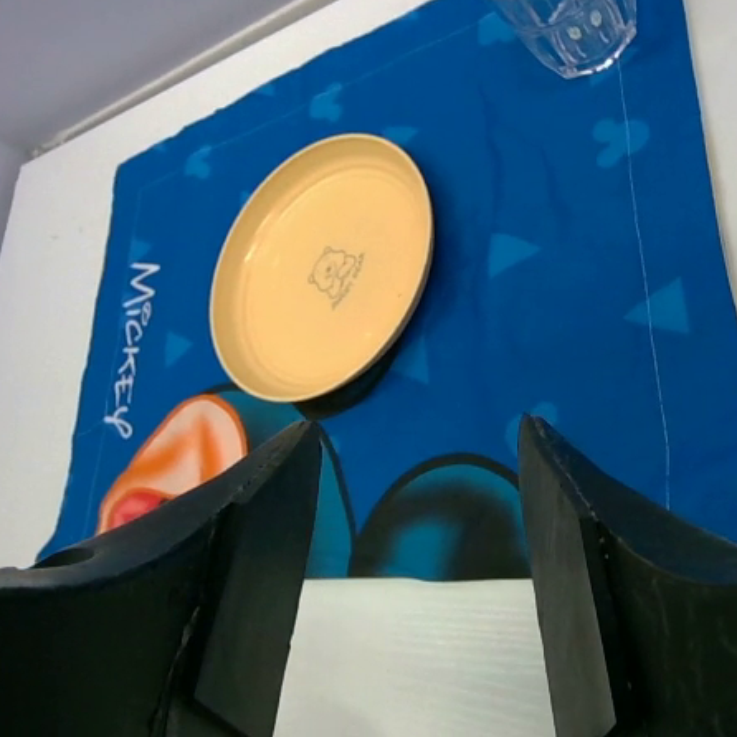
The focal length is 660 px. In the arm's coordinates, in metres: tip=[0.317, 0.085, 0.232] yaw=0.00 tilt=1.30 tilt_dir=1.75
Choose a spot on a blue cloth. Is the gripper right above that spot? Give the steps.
Blue cloth: at (575, 308)
Spot straight below the gripper: (667, 518)
Gap right in the image ≈ -0.033 m
Gap up in the image ≈ 0.117 m
Image right, in the arm's axes = (cos(yaw), sin(yaw)) = (cos(0.00), sin(0.00)) = (1.000, 0.000)
Image up, in the arm's axes = (-sin(yaw), cos(yaw)) = (0.000, 1.000)
Move = gap right × image right + gap up × image up = -0.033 × (1.000, 0.000) + 0.117 × (0.000, 1.000) = (-0.033, 0.117) m
Goal = tip + move = (0.317, 0.085) + (-0.033, 0.117) = (0.284, 0.202) m
Distance to move = √((-0.033)² + 0.117²) = 0.122 m
Lined up (within 0.02 m)? 0.122 ≥ 0.02, so no
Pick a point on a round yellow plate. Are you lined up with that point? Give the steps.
Round yellow plate: at (323, 268)
Spot straight below the gripper: (667, 518)
Gap right in the image ≈ -0.218 m
Gap up in the image ≈ 0.194 m
Image right, in the arm's axes = (cos(yaw), sin(yaw)) = (cos(0.00), sin(0.00)) = (1.000, 0.000)
Image up, in the arm's axes = (-sin(yaw), cos(yaw)) = (0.000, 1.000)
Move = gap right × image right + gap up × image up = -0.218 × (1.000, 0.000) + 0.194 × (0.000, 1.000) = (-0.218, 0.194) m
Goal = tip + move = (0.317, 0.085) + (-0.218, 0.194) = (0.099, 0.279) m
Distance to move = √((-0.218)² + 0.194²) = 0.292 m
Lined up (within 0.02 m)? 0.292 ≥ 0.02, so no
